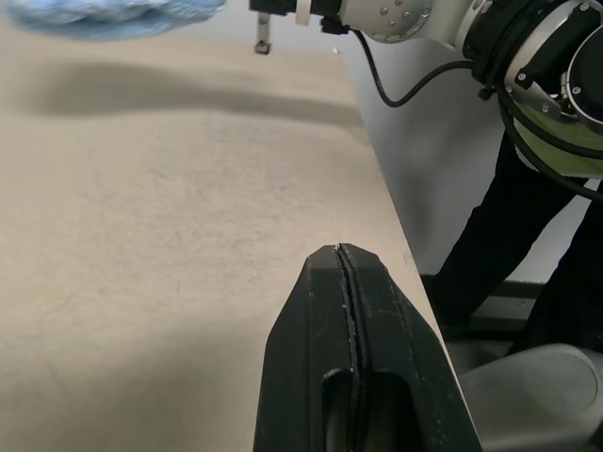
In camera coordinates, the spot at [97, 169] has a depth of 27 centimetres.
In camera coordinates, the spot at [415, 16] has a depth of 27 centimetres.
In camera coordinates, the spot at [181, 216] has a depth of 23 centimetres.
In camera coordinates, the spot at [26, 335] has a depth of 16 centimetres.
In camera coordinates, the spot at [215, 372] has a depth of 15 centimetres.
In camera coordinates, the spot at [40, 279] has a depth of 18 centimetres.
